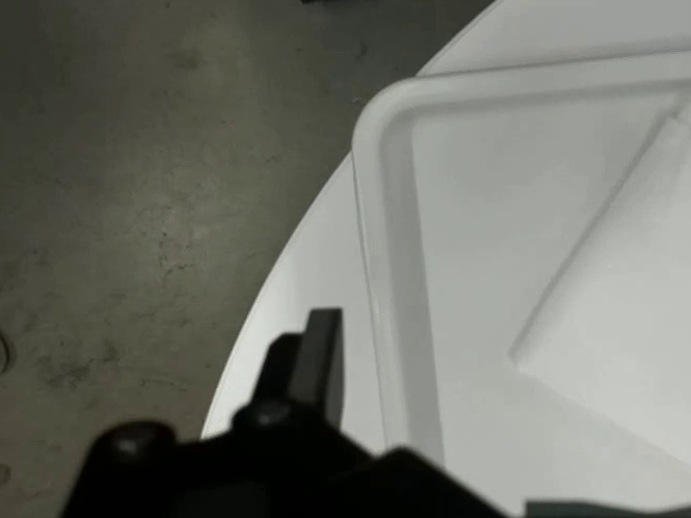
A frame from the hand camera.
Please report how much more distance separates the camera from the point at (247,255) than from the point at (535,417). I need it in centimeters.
75.5
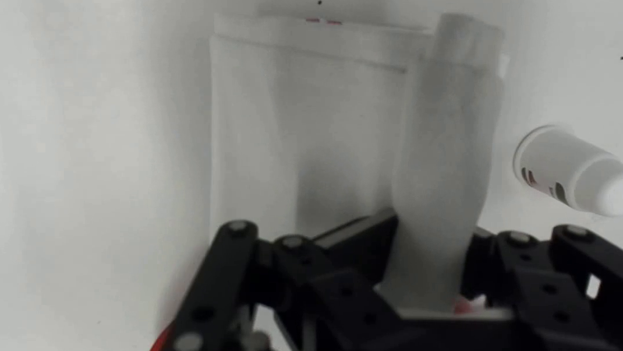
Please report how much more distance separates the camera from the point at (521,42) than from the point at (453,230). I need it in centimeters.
14.1
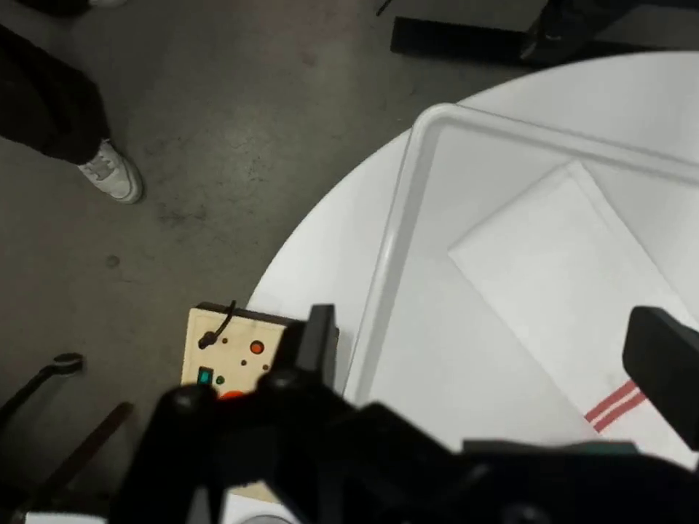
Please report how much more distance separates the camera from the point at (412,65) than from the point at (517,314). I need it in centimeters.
65.0
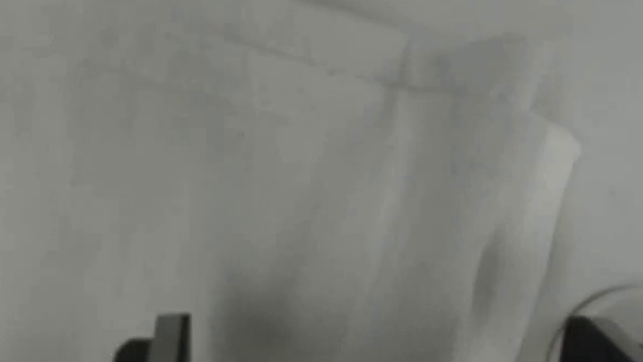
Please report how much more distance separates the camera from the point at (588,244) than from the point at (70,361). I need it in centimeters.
4.4
